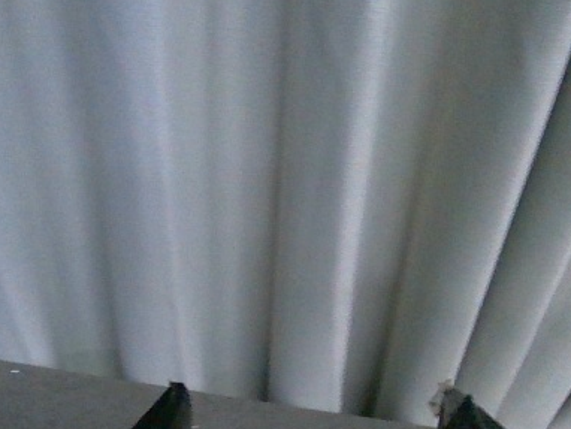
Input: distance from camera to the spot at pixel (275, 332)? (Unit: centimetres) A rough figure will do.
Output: 49 cm.
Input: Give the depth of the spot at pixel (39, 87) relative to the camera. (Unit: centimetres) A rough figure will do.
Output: 43 cm.
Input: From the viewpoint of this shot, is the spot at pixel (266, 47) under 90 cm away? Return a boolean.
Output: True
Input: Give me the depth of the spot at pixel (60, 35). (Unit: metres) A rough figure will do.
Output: 0.41 m.
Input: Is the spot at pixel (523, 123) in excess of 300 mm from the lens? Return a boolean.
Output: True
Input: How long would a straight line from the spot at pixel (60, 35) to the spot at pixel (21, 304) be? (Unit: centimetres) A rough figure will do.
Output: 23 cm.
